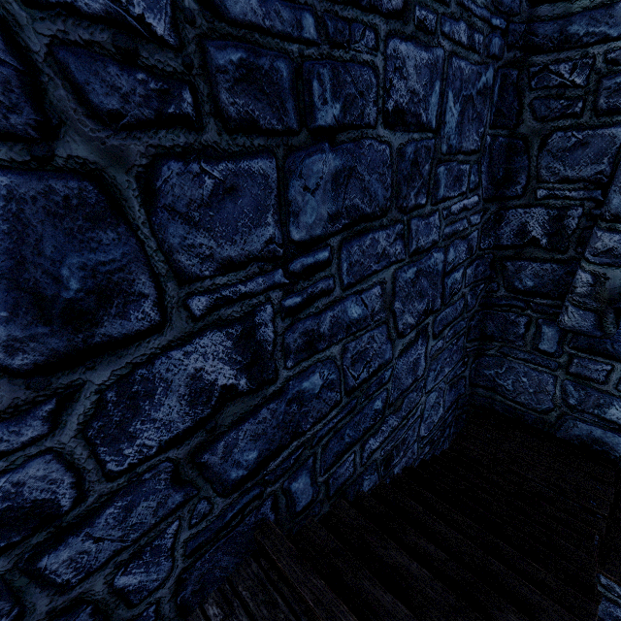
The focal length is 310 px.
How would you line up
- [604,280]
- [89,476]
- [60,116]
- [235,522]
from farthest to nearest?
[604,280] → [235,522] → [89,476] → [60,116]

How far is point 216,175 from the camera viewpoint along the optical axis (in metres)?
1.52

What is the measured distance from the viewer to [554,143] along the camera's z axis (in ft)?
12.1

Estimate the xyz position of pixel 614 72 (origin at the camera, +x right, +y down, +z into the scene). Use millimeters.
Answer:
(3106, -2432, 3170)

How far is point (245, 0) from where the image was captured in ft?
4.66

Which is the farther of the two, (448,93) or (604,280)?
(604,280)

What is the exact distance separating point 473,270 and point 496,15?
275 centimetres

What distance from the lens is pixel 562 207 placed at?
12.6 ft

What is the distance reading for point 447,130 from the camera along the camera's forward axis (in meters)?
2.96

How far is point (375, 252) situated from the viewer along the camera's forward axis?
8.59 ft

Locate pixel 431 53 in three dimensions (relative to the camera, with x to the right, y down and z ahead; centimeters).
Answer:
(97, -206, 249)

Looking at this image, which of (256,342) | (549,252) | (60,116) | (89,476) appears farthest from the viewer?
(549,252)

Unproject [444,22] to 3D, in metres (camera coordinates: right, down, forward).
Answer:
(1.09, -2.33, 2.52)

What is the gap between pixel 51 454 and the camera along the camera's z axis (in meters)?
1.32

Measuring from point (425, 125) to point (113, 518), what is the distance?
3.50 meters

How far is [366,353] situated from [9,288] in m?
2.46

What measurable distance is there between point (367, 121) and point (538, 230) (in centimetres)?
326

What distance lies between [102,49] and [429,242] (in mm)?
2934

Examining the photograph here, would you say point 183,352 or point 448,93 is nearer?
point 183,352

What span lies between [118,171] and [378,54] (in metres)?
1.89

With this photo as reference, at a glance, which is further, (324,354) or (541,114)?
(541,114)

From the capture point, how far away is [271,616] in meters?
1.82

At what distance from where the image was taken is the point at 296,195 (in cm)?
189
